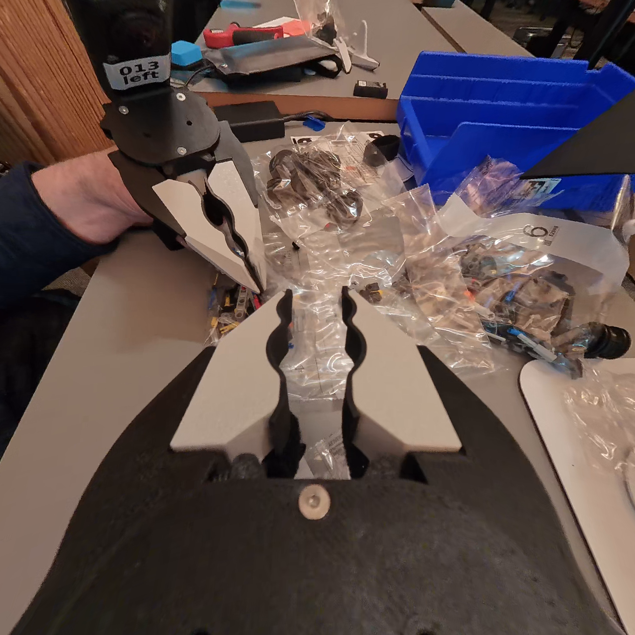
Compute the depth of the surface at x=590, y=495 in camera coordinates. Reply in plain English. The surface at x=590, y=495 lies at roughly 192 mm from the camera.
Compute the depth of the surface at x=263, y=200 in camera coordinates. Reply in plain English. The surface at x=263, y=200 lies at roughly 326 mm from the camera.
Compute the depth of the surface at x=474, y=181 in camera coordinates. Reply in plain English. The surface at x=474, y=181 lies at roughly 300 mm from the camera.
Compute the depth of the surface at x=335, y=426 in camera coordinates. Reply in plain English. The surface at x=335, y=426 lies at roughly 212 mm from the camera.
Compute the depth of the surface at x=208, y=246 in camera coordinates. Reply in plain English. The surface at x=208, y=246 lies at roughly 193 mm from the camera.
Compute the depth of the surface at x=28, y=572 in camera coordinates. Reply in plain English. The surface at x=28, y=572 lies at roughly 161 mm from the camera.
